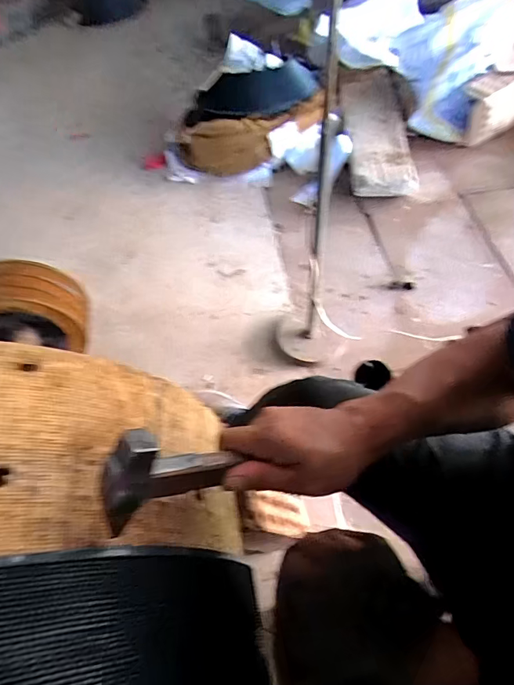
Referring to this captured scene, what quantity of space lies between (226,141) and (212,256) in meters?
0.447

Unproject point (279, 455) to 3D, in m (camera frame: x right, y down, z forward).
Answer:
(0.018, 0.090, 0.339)

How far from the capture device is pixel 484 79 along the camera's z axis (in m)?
1.373

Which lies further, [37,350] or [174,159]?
[174,159]

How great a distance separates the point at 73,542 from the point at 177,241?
46.42 inches

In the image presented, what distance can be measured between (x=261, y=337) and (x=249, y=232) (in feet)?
1.414

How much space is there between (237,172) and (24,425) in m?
1.372

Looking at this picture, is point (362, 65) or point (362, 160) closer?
point (362, 160)

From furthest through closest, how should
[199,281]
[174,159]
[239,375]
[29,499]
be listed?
[174,159] → [199,281] → [239,375] → [29,499]

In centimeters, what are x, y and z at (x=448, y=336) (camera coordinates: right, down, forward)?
(46.8, -1.3, 104.4)

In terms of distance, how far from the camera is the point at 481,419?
404mm

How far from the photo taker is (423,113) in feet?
4.776

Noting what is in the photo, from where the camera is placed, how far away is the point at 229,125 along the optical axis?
4.676 ft

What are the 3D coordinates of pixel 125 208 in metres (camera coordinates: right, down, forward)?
(-0.460, -0.468, 1.486)

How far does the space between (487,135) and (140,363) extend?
1346mm

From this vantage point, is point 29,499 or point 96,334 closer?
point 29,499

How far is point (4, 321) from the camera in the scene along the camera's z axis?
680 mm

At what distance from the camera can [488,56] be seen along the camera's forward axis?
4.460 feet

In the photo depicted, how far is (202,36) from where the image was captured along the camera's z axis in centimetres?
200.3

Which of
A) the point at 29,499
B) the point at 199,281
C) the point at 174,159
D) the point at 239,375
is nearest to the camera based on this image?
the point at 29,499

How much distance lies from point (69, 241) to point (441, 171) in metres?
1.235

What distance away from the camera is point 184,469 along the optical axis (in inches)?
11.93

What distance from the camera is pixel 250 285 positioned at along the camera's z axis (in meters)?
1.250
